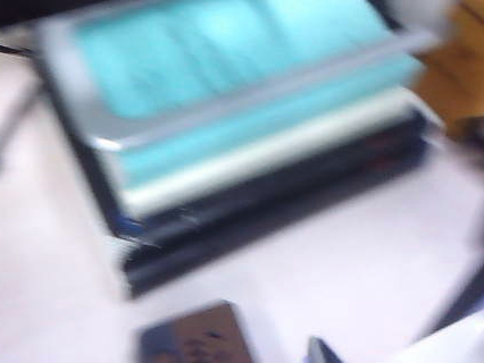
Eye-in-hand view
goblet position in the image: Goblet not found
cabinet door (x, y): Not in frame
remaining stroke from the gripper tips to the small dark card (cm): 15
